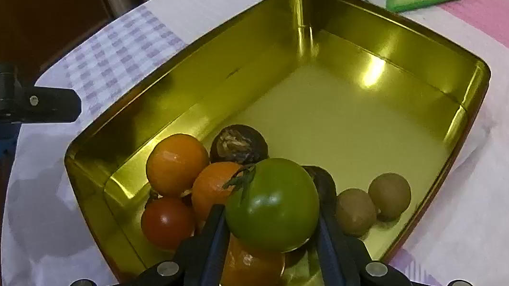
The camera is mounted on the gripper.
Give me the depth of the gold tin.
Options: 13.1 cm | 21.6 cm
21.6 cm

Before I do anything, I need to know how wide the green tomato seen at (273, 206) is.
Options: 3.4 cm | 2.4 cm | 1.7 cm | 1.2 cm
3.4 cm

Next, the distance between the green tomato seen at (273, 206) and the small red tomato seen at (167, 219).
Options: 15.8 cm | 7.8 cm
7.8 cm

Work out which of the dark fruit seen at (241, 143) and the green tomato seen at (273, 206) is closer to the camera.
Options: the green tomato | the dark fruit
the green tomato

